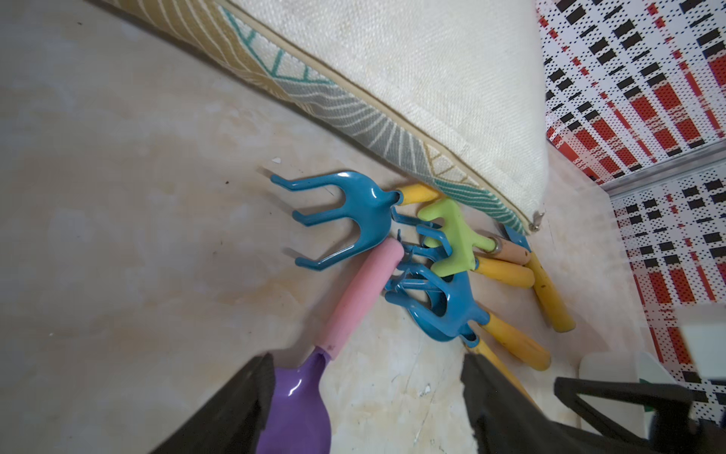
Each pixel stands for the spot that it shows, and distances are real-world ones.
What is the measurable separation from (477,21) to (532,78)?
55 mm

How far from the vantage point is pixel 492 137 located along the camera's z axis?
163 millimetres

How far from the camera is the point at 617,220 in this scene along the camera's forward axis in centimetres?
69.9

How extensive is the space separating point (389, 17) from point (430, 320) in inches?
7.96

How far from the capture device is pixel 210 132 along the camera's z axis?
7.47 inches

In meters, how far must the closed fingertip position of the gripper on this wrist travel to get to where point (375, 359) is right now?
0.120

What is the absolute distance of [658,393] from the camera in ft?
0.608

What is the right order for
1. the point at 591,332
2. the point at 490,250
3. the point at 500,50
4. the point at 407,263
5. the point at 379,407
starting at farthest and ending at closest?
the point at 591,332 → the point at 490,250 → the point at 407,263 → the point at 379,407 → the point at 500,50

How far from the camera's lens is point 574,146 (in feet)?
2.090

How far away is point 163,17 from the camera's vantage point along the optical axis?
0.123m

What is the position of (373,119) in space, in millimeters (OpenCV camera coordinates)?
(4, -59, 154)

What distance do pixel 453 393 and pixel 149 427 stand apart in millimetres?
222

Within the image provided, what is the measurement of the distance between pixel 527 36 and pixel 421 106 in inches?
3.19

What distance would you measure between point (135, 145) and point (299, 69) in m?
0.120

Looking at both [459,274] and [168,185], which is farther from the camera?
[459,274]

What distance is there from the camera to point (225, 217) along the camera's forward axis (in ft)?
0.584

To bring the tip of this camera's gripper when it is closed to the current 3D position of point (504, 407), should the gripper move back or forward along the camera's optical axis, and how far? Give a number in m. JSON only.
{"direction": "back", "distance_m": 0.027}

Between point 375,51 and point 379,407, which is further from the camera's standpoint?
point 379,407

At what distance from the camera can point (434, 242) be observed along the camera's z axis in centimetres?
25.5

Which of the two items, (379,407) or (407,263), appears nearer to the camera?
(379,407)

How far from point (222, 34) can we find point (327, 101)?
0.186 feet

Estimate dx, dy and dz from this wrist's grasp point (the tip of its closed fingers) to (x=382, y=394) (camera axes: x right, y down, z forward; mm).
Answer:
(12, 73, 103)

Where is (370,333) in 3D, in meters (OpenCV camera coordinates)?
(0.003, 0.084, 0.208)

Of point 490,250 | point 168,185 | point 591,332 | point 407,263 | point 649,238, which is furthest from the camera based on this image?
point 649,238

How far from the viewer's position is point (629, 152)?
62.2cm

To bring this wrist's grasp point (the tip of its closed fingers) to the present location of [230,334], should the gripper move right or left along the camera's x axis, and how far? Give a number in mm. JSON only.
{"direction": "left", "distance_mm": 85}

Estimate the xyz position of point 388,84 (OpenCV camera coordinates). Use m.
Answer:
(0.012, -0.070, 0.137)
